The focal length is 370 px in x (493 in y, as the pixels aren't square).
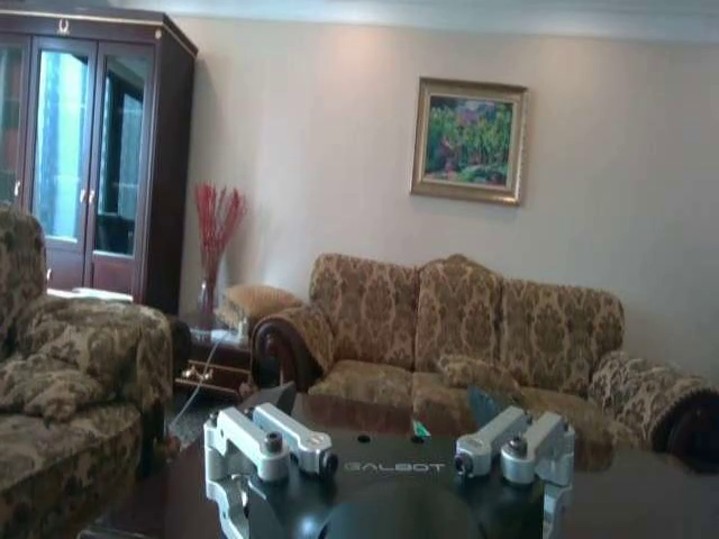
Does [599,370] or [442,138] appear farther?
[442,138]

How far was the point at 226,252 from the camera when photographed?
2867 mm

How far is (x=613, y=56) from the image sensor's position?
101.32 inches

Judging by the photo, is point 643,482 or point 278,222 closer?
point 643,482

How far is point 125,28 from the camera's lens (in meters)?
2.504

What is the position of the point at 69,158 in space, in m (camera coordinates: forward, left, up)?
(2.630, 2.133, 0.601)

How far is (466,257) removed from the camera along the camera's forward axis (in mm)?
2673

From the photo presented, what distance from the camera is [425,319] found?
2.381 m

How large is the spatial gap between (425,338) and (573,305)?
0.939 metres

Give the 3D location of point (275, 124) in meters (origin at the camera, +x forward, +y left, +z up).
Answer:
(2.827, 0.682, 0.848)

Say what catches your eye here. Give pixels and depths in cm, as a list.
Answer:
- dark cabinet [89,156]: 256.5 cm

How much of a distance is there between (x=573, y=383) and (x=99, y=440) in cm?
235.2

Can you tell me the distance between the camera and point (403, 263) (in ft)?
8.930

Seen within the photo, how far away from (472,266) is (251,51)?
208.9 centimetres

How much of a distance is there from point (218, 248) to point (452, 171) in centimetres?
177.9

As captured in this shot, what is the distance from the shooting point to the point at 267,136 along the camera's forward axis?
111.54 inches

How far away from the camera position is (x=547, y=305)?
2300 mm

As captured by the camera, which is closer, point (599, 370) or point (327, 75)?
point (599, 370)
